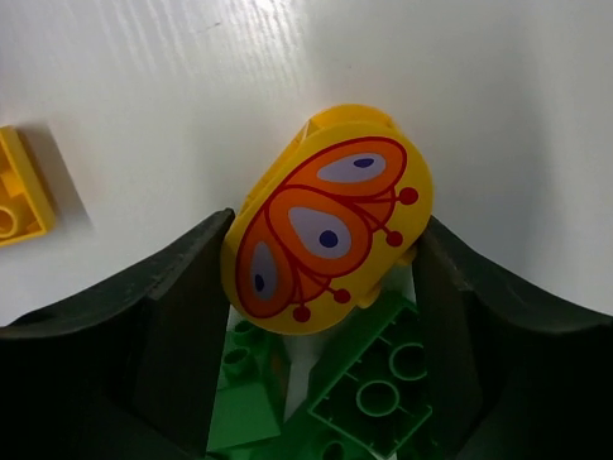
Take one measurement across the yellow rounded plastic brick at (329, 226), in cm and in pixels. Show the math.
True span ≈ 6.2 cm
Opposite edges: (251, 321), (404, 136)
Span in pixels = sqrt((404 - 251)^2 + (321 - 136)^2) = 240 px
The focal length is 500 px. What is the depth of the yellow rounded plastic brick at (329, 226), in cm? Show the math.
Depth = focal length * true span / span in pixels = 500 * 6.2 / 240 = 12.9 cm
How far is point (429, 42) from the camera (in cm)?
14.4
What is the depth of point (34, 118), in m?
0.148
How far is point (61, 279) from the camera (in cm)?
16.1
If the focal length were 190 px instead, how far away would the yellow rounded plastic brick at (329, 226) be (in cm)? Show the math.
Depth = focal length * true span / span in pixels = 190 * 6.2 / 240 = 4.9 cm
